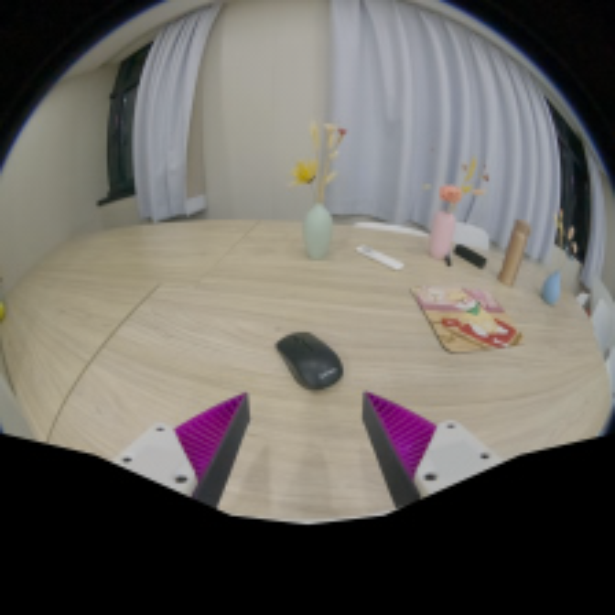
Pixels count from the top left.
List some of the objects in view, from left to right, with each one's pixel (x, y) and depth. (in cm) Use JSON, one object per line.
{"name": "yellow flower", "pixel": [303, 171], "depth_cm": 46.3}
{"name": "black computer mouse", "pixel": [311, 361], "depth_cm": 29.2}
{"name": "light green vase", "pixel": [317, 229], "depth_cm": 53.4}
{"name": "pink vase", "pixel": [443, 223], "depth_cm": 58.2}
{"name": "pink flower", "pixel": [448, 193], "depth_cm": 50.6}
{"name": "colorful mouse pad", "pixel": [459, 319], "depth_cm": 41.0}
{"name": "white chair", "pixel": [465, 234], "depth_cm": 109.8}

